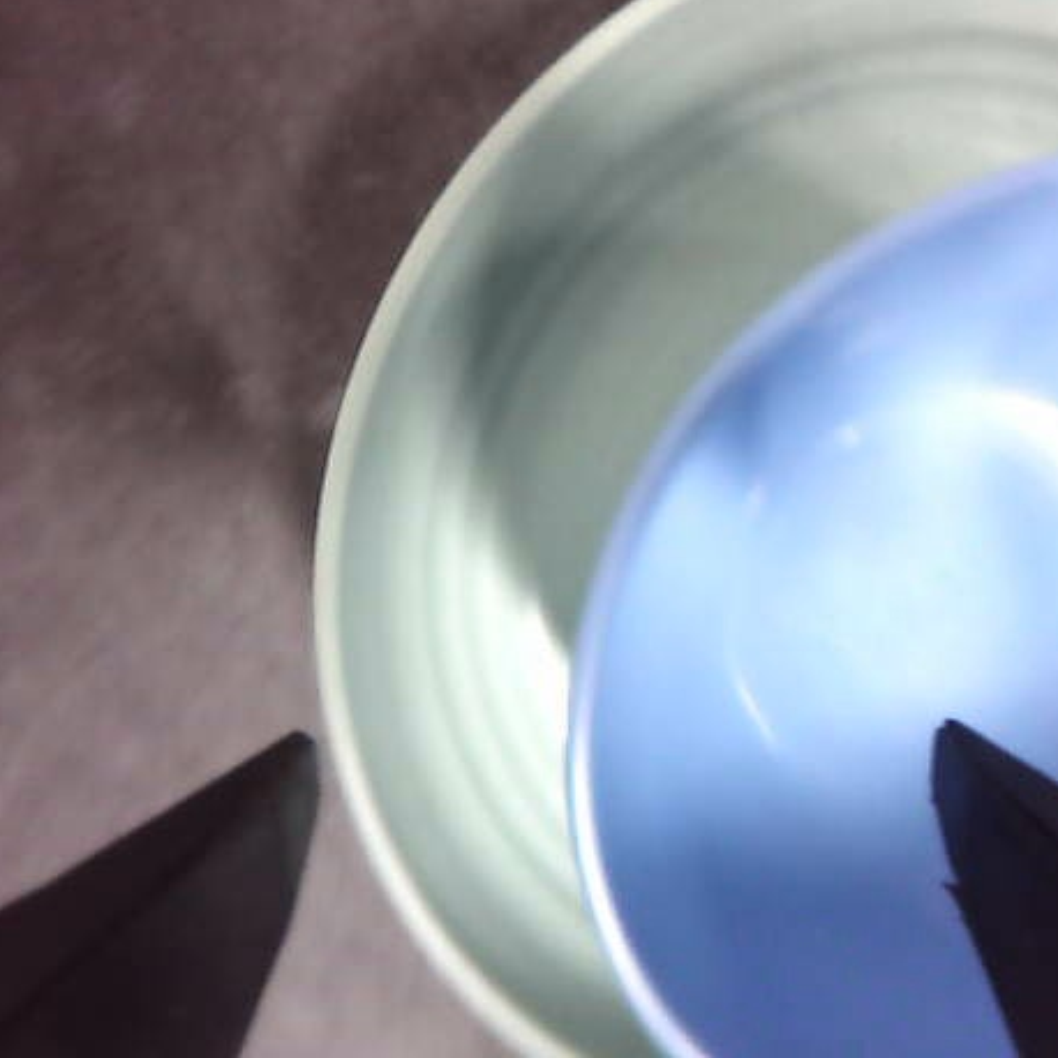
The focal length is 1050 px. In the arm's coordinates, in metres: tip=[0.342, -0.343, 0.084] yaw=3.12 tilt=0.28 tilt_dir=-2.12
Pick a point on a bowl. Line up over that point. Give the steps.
Bowl: at (959, 576)
Going straight down, the gripper lands at: (623, 724)
Gap right in the image ~ 0.063 m
Gap up in the image ~ 0.011 m
Image right, in the arm's axes = (cos(yaw), sin(yaw)) = (cos(3.12), sin(3.12)) = (-1.000, 0.022)
Image up, in the arm's axes = (-sin(yaw), cos(yaw)) = (-0.022, -1.000)
Move = gap right * image right + gap up * image up = 0.063 * (-1.000, 0.022) + 0.011 * (-0.022, -1.000) = (-0.063, -0.010) m
Goal = tip + move = (0.342, -0.343) + (-0.063, -0.010) = (0.279, -0.353) m
Distance to move = sqrt((-0.063)**2 + (-0.010)**2) = 0.064 m
Lined up to begin with (within 0.02 m)? 0.064 >= 0.02, so no
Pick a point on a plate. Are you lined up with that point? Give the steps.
Plate: at (486, 412)
Going straight down, the gripper lands at: (623, 724)
Gap right in the image ~ -0.017 m
Gap up in the image ~ 0.040 m
Image right, in the arm's axes = (cos(yaw), sin(yaw)) = (cos(3.12), sin(3.12)) = (-1.000, 0.022)
Image up, in the arm's axes = (-sin(yaw), cos(yaw)) = (-0.022, -1.000)
Move = gap right * image right + gap up * image up = -0.017 * (-1.000, 0.022) + 0.040 * (-0.022, -1.000) = (0.016, -0.040) m
Goal = tip + move = (0.342, -0.343) + (0.016, -0.040) = (0.358, -0.383) m
Distance to move = sqrt(0.016**2 + (-0.040)**2) = 0.043 m
Lined up (within 0.02 m)? 0.043 >= 0.02, so no
